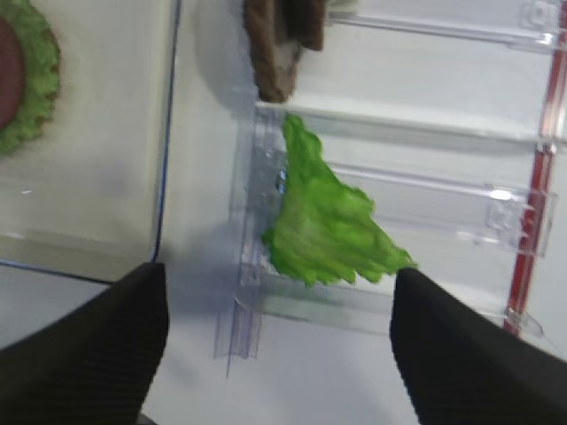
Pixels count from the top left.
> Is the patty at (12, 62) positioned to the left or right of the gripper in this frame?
left
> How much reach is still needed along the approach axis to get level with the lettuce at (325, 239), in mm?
85 mm
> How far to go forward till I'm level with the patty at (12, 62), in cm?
15.7 cm
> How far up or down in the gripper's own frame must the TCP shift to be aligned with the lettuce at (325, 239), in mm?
28 mm down
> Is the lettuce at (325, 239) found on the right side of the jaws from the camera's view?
yes
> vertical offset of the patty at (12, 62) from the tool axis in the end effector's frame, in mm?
49 mm up
